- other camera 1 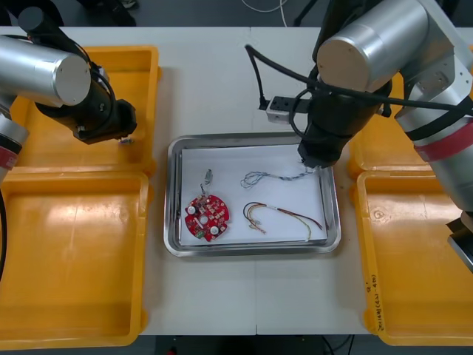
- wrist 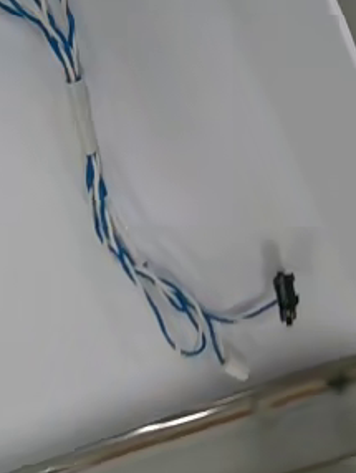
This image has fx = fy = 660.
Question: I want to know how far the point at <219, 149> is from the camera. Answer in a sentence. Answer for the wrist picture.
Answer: Relative to the camera, the point at <219, 149> sits at a depth of 0.176 m.

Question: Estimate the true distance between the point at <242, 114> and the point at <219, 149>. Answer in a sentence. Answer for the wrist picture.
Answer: From the point at <242, 114> to the point at <219, 149> it is 0.011 m.

